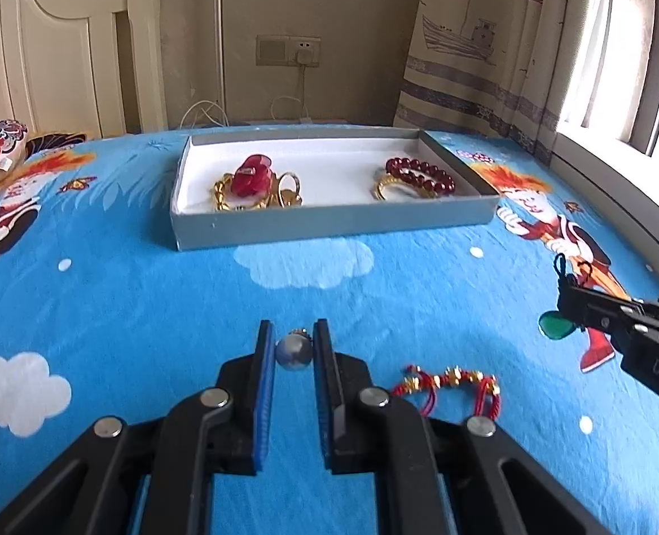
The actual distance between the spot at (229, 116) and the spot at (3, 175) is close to 62.9 cm.
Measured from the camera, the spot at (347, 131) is 39.4 cm away.
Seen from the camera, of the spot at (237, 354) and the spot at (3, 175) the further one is the spot at (3, 175).
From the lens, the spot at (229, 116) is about 88.8 cm away.
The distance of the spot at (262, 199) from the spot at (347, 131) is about 16.7 cm.
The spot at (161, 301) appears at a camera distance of 20.8 cm.
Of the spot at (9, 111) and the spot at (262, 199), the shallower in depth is the spot at (262, 199).
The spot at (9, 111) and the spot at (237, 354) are 112.8 cm apart.
